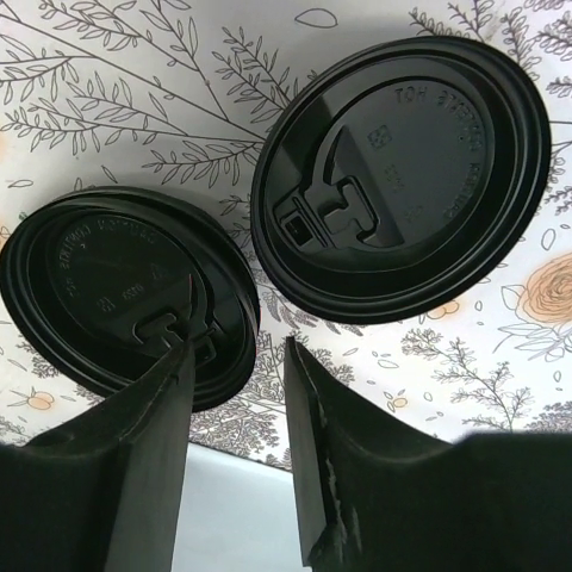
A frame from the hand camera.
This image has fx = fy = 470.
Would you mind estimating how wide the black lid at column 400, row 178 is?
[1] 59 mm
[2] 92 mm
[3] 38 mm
2
